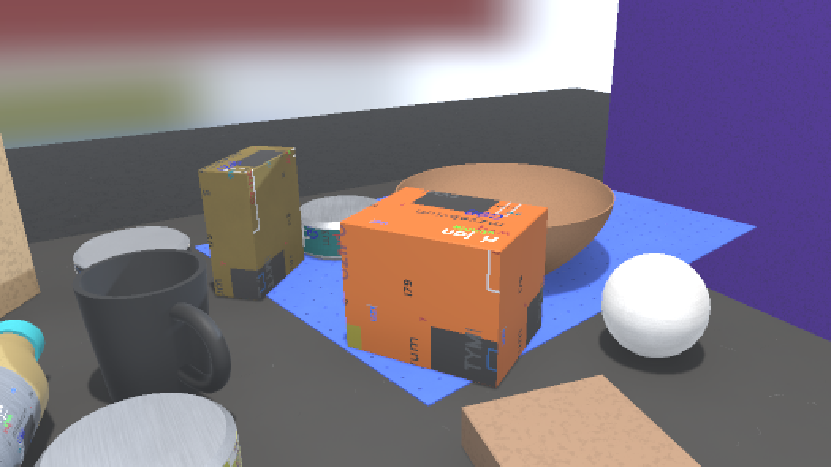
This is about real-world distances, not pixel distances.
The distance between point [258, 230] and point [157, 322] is 14.3 cm.
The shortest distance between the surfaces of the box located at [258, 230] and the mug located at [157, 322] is 7.5 cm.
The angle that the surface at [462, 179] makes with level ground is 69 deg.
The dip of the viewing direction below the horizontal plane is 21 deg.
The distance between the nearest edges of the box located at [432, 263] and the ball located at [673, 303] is 4.0 cm.
